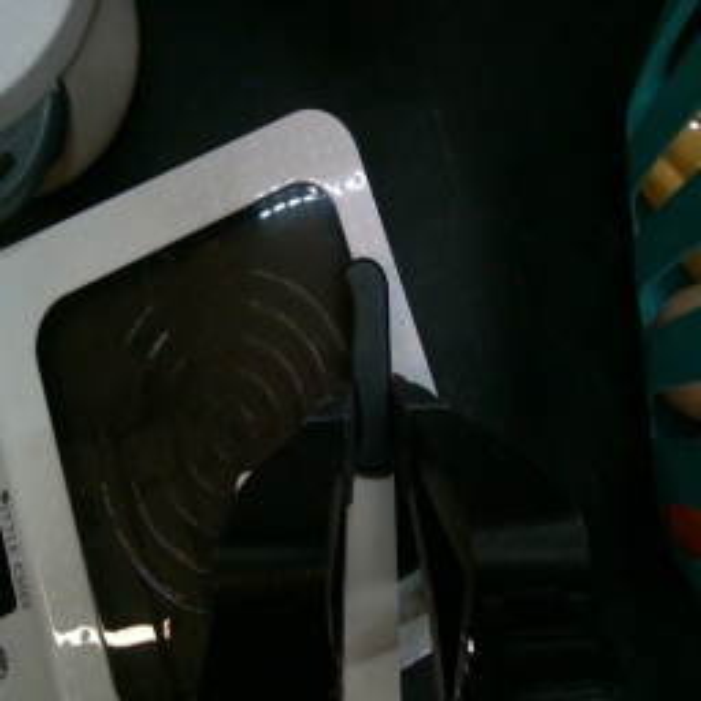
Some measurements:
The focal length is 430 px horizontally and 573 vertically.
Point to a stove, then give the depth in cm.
(297, 162), 16.7 cm

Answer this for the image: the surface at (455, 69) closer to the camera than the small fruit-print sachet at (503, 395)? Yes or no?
no small fruit-print sachet in this image

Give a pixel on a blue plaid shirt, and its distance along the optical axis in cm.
no blue plaid shirt visible

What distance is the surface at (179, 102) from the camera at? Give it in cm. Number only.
18.9

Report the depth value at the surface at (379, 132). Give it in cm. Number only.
19.0

